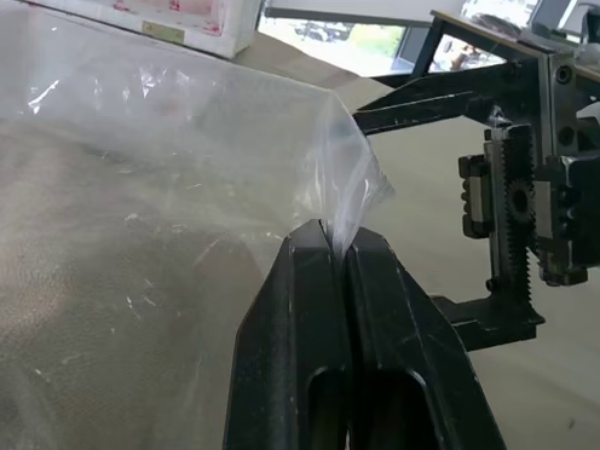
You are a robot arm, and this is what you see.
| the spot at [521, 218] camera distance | 16.0cm |
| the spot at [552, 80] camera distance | 14.0cm |
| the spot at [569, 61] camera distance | 14.1cm |
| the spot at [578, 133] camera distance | 14.5cm |
